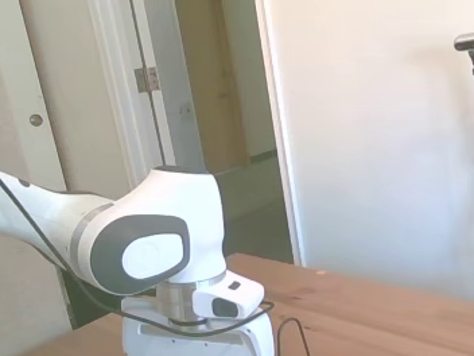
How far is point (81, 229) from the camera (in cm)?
55.6
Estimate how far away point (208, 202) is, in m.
0.615
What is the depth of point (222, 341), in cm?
64.9
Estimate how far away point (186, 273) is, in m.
0.616
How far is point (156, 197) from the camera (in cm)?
58.2
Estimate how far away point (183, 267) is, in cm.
59.3
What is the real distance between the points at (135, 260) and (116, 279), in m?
0.026
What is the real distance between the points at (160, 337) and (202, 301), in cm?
9.8
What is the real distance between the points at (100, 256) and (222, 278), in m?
0.159
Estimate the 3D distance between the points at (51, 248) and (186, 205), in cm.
15.9
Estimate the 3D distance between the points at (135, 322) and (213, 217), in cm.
18.3
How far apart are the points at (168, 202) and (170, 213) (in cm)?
1.2
